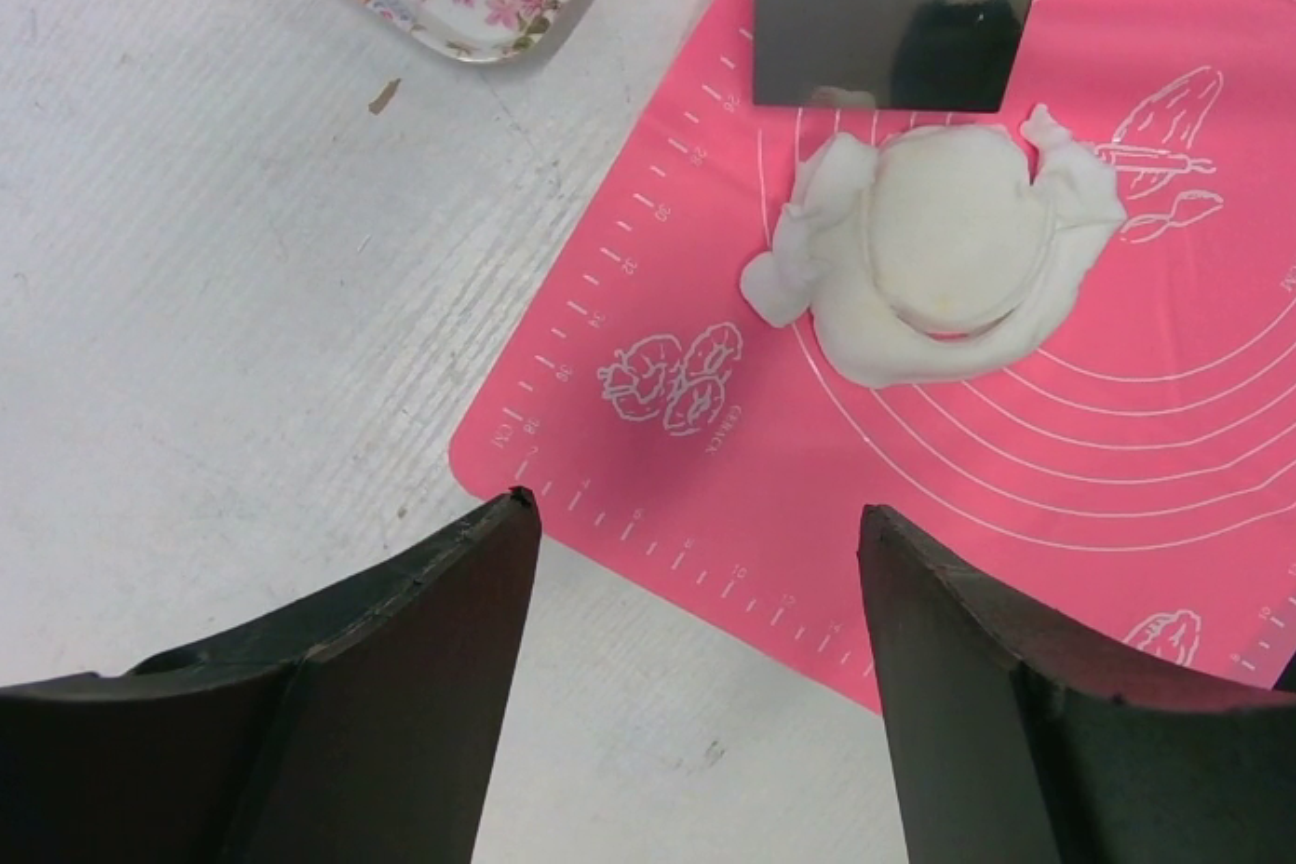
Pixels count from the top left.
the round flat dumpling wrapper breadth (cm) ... 5.7
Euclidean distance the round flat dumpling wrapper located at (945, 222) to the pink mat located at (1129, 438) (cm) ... 10.2
